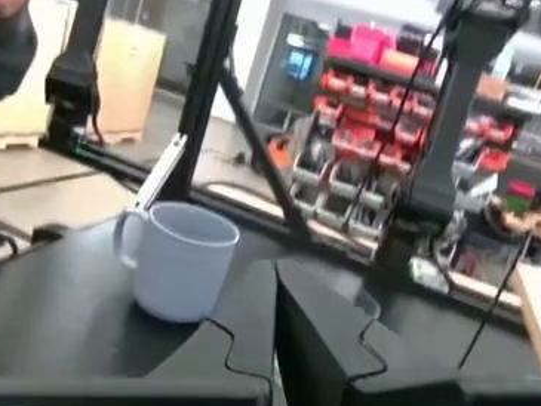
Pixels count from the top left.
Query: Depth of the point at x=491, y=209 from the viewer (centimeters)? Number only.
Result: 234
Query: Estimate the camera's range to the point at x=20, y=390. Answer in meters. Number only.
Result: 0.03
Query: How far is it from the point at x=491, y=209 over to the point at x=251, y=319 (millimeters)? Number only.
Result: 2482
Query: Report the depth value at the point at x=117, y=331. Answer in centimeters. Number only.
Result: 41
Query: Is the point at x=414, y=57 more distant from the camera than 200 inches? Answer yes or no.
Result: no
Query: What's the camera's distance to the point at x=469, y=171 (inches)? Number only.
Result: 85
